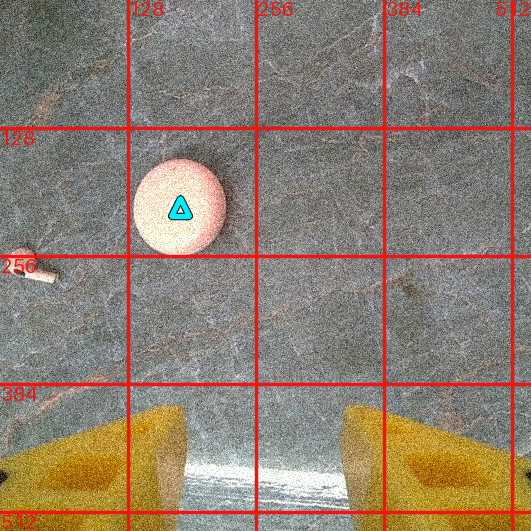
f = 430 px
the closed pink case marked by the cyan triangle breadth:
5 cm
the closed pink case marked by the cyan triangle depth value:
21 cm
